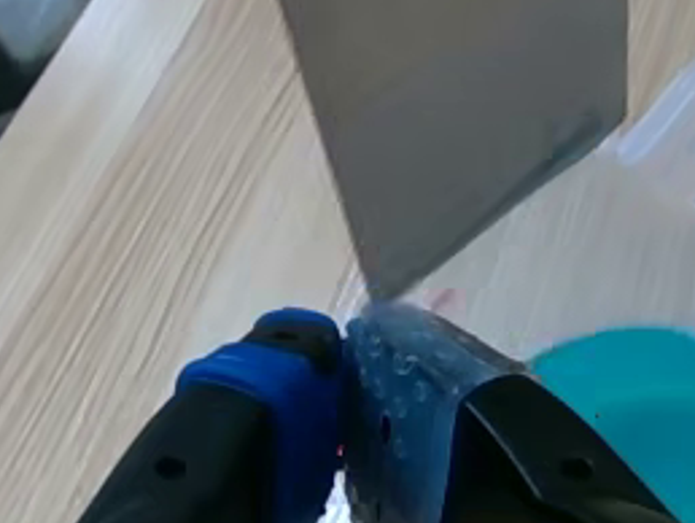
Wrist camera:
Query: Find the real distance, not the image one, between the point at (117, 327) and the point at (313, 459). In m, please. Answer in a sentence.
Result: It's about 0.25 metres.
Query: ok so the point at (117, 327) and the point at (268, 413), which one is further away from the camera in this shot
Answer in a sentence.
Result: I think the point at (117, 327).
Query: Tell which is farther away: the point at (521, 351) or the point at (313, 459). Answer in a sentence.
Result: My answer is the point at (521, 351).
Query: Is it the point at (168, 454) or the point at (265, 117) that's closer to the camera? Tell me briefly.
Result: Should be the point at (168, 454).
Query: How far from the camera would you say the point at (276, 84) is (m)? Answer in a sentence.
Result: I'd say 0.41 metres.
